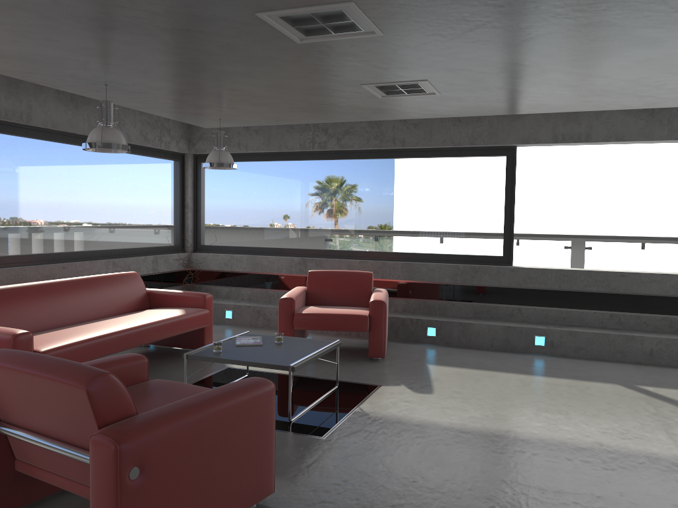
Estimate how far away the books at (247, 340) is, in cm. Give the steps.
Opposite edges: (235, 341), (262, 340)
True size ~ 23.7 cm
Size in pixels = sqrt((262 - 235)**2 + (341 - 340)**2) = 27 px
Focal length ~ 590 px
Distance = focal length * true size / size in pixels = 590 * 23.7 / 27 = 517.9 cm
